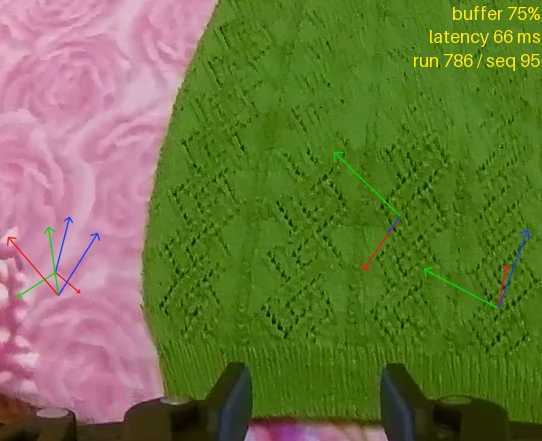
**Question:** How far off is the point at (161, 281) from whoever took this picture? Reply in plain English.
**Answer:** It's roughly 36.8 centimeters from the lens.

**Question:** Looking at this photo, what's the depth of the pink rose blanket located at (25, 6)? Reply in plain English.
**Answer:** Approximately 50.0 centimeters.

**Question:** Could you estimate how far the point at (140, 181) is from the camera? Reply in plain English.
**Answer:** Its depth is about 41.3 centimeters.

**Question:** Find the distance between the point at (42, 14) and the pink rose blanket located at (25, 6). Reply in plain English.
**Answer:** About 2.8 centimeters apart.

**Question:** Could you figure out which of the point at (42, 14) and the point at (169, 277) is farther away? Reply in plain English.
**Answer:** I'd go with the point at (42, 14).

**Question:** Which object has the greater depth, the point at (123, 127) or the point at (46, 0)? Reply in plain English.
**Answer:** The point at (46, 0), it's more distant.

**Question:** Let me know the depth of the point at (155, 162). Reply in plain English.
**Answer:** It's about 41.9 centimeters away.

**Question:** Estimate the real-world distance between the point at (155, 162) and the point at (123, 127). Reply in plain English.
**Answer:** They're about 4.4 centimeters apart.

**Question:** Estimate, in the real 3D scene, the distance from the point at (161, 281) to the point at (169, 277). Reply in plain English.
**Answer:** It comes to 0.6 centimeters.

